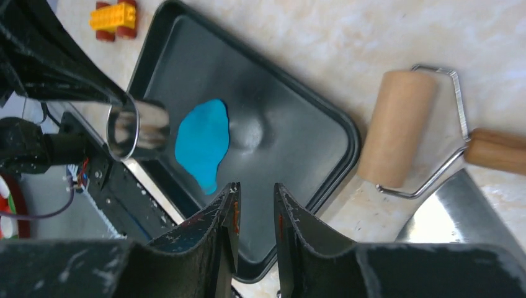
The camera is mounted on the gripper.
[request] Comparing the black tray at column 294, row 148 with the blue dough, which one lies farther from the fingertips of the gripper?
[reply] The blue dough
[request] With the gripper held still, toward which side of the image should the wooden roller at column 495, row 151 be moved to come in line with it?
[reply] Left
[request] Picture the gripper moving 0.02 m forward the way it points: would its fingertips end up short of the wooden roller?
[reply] Yes
